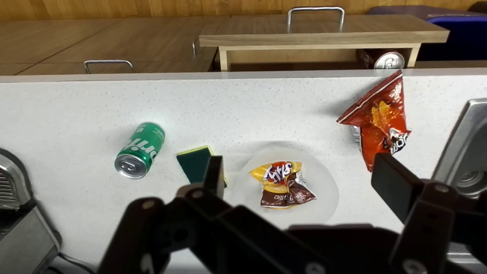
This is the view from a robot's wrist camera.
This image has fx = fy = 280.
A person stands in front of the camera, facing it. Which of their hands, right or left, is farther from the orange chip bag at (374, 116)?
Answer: Right
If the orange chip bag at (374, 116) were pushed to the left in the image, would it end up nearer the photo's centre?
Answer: Yes
